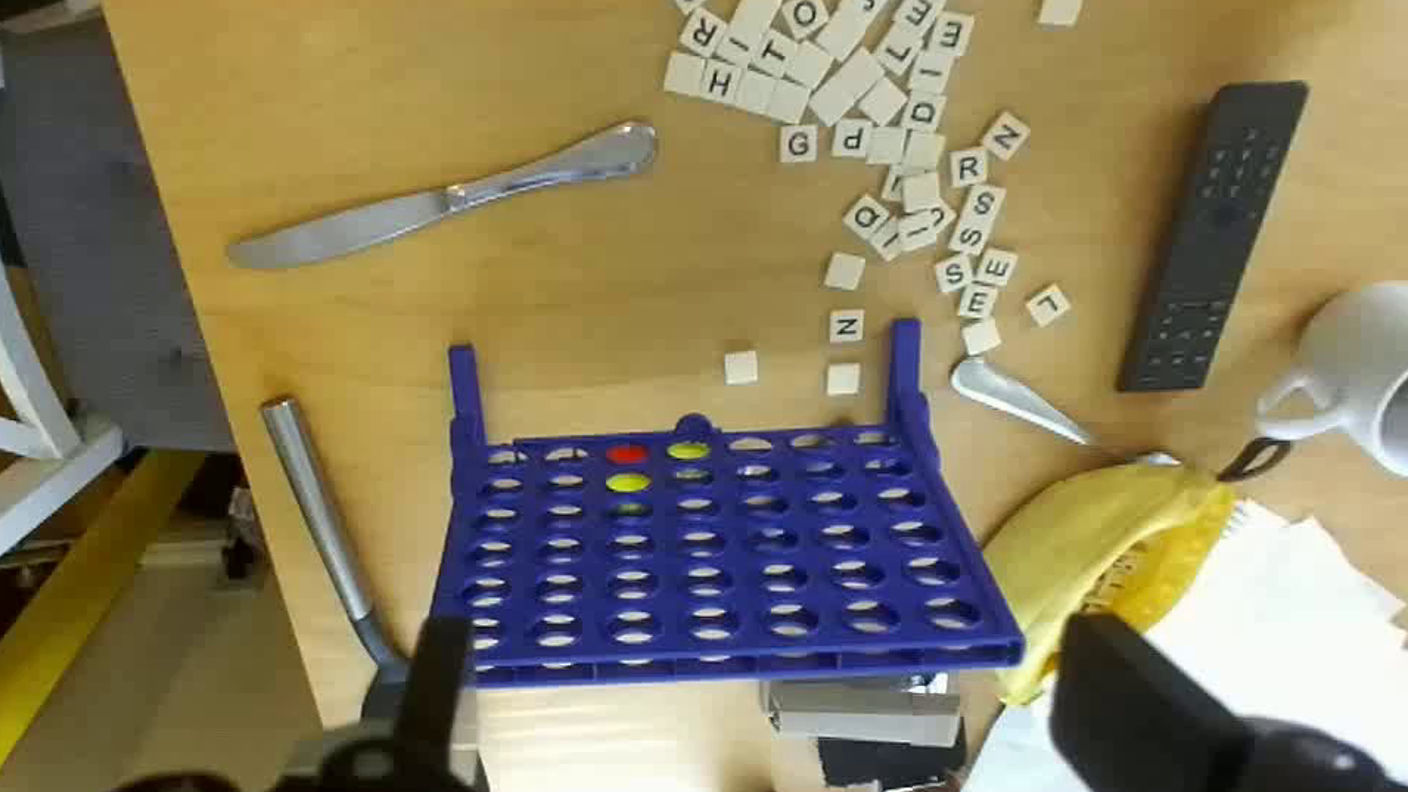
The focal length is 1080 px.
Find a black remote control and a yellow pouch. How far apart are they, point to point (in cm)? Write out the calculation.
Black remote control: pixel (1215, 236), depth ~ 58.6 cm
Yellow pouch: pixel (1068, 552), depth ~ 68.6 cm
Gap in the image plane ~ 17.7 cm
Depth gap = 68.6 - 58.6 = 10.0 cm
Straight-line distance = sqrt(gap in the image plane**2 + depth gap**2) = sqrt(17.7**2 + 10.0**2) = 20.3 cm
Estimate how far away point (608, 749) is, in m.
0.857
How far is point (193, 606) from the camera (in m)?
1.606
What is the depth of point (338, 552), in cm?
72.0
